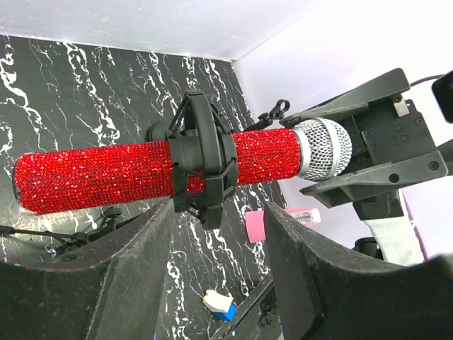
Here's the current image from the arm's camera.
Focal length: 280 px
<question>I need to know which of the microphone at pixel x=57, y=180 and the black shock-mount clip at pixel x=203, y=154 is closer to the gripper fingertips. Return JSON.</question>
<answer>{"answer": "black shock-mount clip"}</answer>
